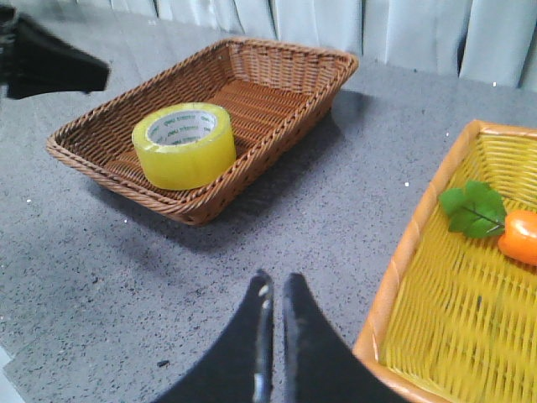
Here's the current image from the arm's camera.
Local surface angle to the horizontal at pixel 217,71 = 71 deg
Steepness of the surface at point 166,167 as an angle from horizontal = 83 deg
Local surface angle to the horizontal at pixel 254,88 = 3 deg
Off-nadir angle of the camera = 48 deg
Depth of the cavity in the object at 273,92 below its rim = 5.6 centimeters
